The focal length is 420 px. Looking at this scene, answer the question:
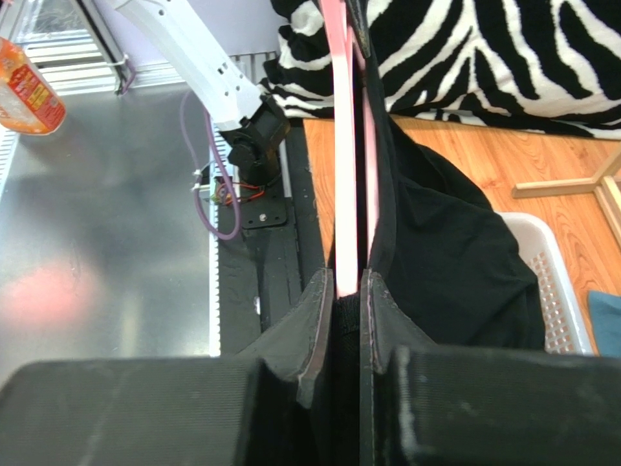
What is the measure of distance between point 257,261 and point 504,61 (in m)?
0.48

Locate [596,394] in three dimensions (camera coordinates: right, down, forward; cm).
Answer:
(2.2, 1.2, 3.0)

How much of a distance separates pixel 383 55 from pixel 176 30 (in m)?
0.32

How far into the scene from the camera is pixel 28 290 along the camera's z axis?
630 millimetres

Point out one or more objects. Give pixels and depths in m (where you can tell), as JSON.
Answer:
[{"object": "orange drink bottle", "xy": [0, 70], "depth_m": 0.660}, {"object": "black cloth", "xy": [451, 252], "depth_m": 0.463}, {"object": "pink bar", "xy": [347, 146]}]

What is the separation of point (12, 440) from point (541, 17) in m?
0.74

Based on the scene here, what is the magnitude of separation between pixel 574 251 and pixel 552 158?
178 mm

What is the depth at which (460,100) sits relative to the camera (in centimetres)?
67.7

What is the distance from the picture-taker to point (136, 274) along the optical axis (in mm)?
628

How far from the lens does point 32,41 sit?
3.024ft

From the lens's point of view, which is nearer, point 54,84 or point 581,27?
point 581,27

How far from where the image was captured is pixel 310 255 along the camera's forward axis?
62.6 centimetres

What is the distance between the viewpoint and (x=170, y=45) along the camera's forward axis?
0.48m

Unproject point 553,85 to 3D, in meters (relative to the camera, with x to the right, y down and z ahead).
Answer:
(0.382, -0.232, 0.621)

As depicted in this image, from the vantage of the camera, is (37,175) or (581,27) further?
(37,175)

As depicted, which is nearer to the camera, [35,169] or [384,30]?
[384,30]

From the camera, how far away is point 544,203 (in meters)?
0.63

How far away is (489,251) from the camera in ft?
1.55
